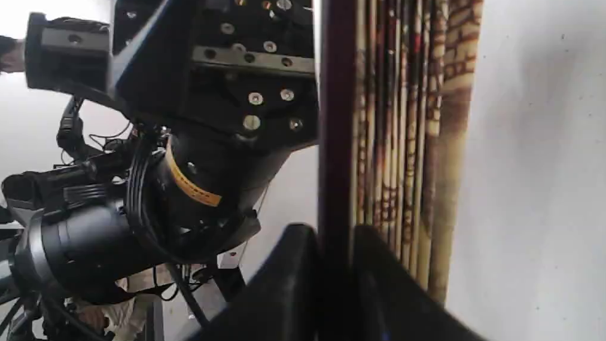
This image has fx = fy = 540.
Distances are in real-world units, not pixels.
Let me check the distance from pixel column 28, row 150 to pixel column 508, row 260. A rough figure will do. 339 centimetres
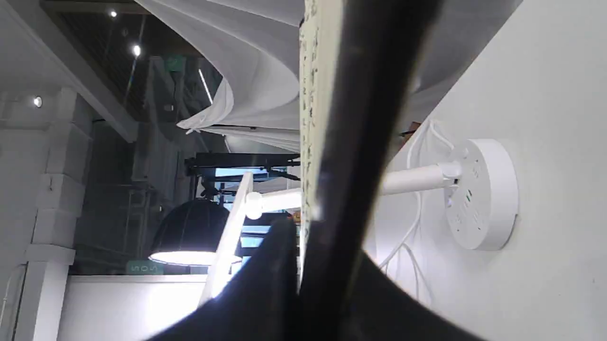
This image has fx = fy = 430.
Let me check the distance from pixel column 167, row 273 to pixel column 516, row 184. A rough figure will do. 394 centimetres
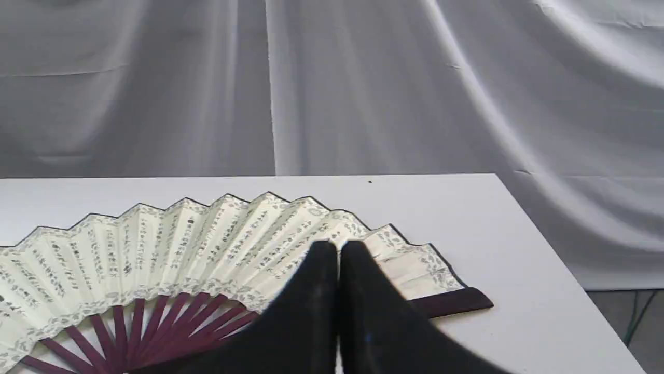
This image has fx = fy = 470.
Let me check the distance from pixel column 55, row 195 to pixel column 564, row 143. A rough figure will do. 139 centimetres
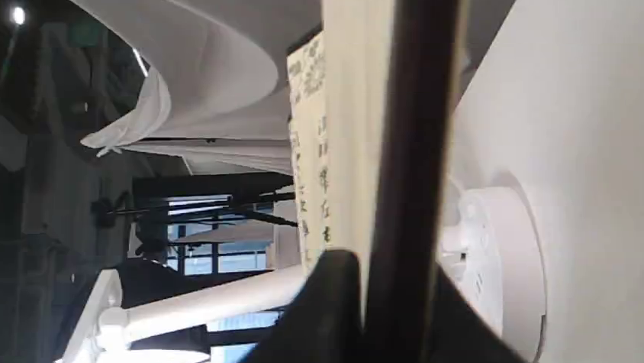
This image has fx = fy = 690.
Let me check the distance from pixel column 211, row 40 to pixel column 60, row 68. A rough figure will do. 353 centimetres
